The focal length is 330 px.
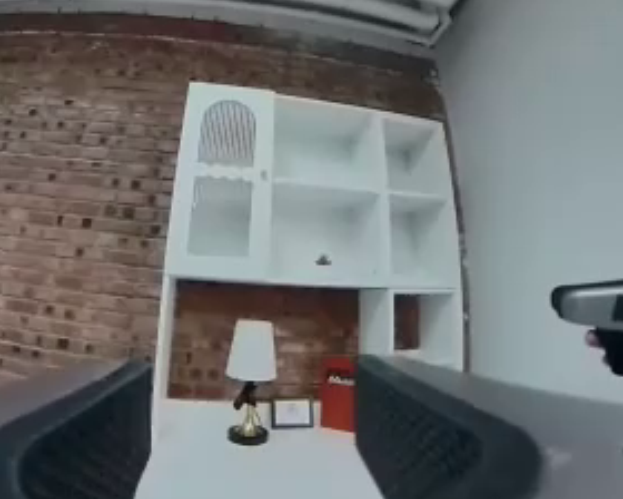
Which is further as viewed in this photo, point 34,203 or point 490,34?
point 490,34

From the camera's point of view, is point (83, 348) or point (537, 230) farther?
point (537, 230)

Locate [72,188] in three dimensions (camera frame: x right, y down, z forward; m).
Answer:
(-0.949, -0.220, 1.123)

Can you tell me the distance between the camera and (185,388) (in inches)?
46.21

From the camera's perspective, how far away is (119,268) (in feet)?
3.783

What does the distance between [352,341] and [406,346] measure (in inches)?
9.11

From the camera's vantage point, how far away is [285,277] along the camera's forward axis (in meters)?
1.027

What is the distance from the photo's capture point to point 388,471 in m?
0.086

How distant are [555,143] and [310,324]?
1200 mm

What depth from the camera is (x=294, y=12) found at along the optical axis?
138.0 cm

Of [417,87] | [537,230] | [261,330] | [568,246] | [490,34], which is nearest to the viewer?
[261,330]

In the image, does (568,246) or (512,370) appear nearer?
(568,246)

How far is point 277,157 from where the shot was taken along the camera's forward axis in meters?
1.324

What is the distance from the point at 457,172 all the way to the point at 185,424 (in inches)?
66.14

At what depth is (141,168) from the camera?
1221mm

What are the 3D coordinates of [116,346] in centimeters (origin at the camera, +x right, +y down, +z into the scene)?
(-70.2, 38.1, 111.9)

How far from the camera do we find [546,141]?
1208mm

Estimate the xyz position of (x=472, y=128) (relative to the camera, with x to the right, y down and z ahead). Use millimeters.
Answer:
(833, -586, 1585)

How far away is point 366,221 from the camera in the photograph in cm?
126.8

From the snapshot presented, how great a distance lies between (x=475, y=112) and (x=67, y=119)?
1937 mm

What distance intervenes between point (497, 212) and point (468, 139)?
422 millimetres

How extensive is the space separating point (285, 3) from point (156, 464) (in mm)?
1908

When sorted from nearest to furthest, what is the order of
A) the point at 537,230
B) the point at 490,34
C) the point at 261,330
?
the point at 261,330 → the point at 537,230 → the point at 490,34
